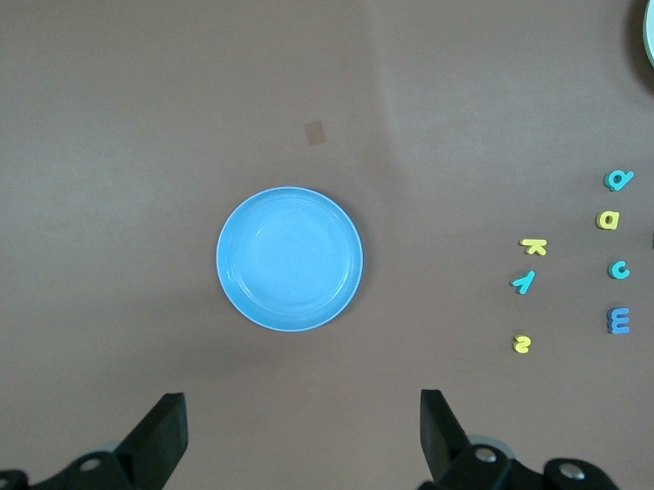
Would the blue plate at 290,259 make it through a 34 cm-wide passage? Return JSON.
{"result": true}
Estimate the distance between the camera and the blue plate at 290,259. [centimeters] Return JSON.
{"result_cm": 55.3}
